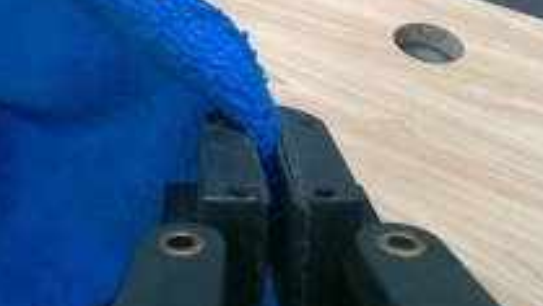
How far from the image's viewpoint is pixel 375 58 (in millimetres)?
401

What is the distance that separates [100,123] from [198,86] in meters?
0.054

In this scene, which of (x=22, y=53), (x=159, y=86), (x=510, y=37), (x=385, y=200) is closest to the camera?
(x=159, y=86)

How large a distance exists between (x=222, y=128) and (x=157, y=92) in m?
0.039

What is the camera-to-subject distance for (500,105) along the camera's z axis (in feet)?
1.245

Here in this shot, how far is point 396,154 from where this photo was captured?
337 millimetres

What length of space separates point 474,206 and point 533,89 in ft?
0.407

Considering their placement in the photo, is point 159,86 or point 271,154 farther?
point 159,86

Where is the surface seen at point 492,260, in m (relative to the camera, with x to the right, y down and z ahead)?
(0.107, 0.052, 0.294)

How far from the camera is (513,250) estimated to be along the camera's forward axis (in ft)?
0.985

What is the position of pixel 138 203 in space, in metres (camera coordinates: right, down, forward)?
(-0.037, 0.014, 0.156)

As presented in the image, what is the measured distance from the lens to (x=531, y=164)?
1.132 ft

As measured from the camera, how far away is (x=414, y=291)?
6.5 cm

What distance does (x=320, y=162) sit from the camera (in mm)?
91

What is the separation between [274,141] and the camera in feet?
0.344

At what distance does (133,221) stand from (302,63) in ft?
0.819

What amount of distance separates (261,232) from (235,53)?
1.73 inches

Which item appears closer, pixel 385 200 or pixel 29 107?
pixel 29 107

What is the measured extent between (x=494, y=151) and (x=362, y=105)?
8.1cm

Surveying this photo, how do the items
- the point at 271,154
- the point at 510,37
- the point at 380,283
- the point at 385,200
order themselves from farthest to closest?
the point at 510,37 → the point at 385,200 → the point at 271,154 → the point at 380,283

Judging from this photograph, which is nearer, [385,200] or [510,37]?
[385,200]

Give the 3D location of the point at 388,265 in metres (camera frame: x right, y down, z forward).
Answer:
(0.013, 0.013, 0.069)

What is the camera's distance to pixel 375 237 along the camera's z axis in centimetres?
7.5
